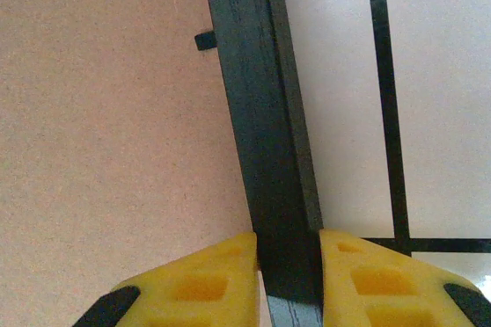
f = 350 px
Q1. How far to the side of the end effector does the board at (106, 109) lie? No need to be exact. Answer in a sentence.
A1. The side offset from the fingertips to the board at (106, 109) works out to 60 mm to the left.

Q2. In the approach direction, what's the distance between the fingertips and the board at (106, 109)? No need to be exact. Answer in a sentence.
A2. The board at (106, 109) lies ahead of the gripper tips, along the gripper axis, by 36 mm.

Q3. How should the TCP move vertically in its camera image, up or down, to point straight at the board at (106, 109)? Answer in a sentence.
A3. As shown by the wrist cam, the gripper reaches the board at (106, 109) in aim by moving up.

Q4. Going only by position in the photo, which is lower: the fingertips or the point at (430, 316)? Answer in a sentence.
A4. The point at (430, 316) is lower in the photo.

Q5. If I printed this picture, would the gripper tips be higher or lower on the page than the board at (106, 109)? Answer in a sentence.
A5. The gripper tips are lower in the picture.

